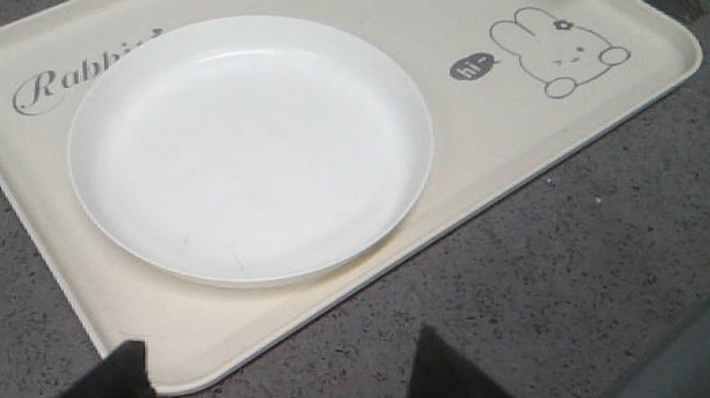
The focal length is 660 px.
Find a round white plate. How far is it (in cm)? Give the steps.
Position in the image: (251, 150)
Edges: (69, 150), (431, 150)
Apparent size = 431 − 69 = 362 px
True size ≈ 18.1 cm
Depth = focal length × true size / apparent size = 660 × 18.1 / 362 = 33.0 cm
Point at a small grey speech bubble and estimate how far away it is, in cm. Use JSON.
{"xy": [473, 67], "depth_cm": 39.1}
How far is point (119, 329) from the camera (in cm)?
29.5
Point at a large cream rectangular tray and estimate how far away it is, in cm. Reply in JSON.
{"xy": [480, 16], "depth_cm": 41.8}
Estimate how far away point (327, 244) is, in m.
0.315
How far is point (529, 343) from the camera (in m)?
0.290
